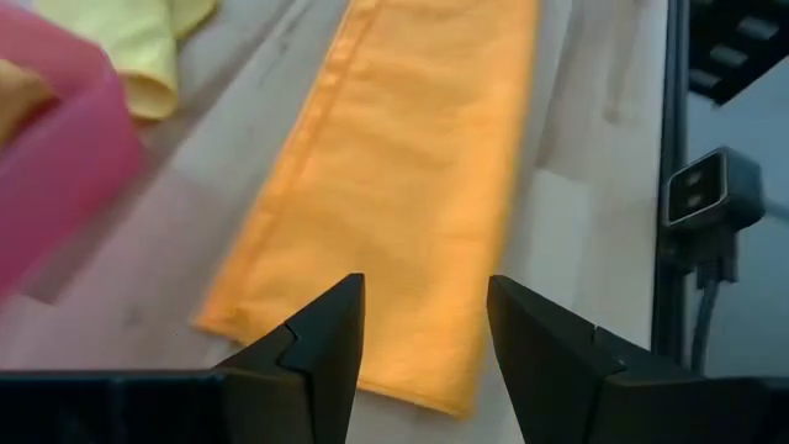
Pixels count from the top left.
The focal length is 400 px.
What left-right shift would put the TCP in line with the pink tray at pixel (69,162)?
left: 169 millimetres
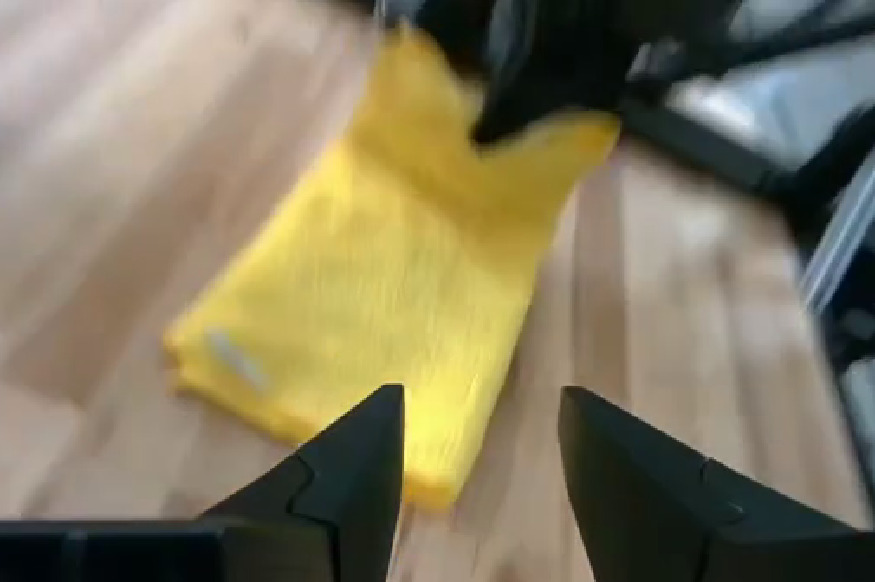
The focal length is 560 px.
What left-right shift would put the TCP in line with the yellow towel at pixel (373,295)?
left: 48 millimetres
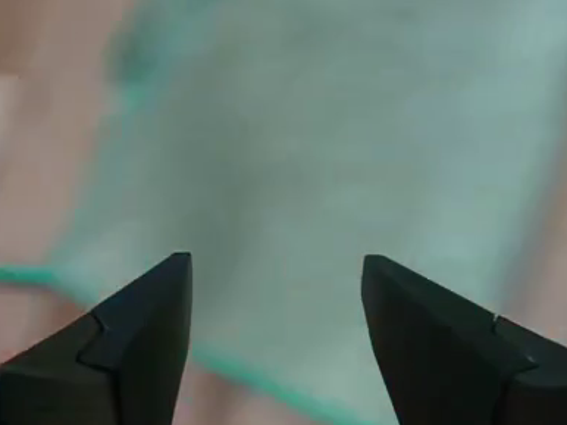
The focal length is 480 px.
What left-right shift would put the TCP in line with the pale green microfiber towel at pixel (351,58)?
right: 42 millimetres
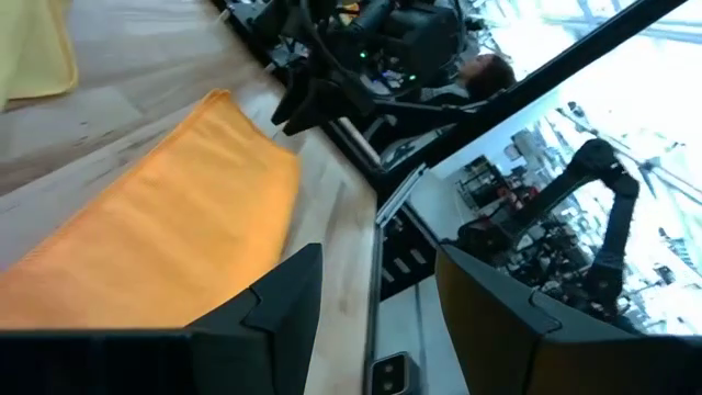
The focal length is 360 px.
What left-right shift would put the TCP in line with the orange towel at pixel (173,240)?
left: 149 millimetres
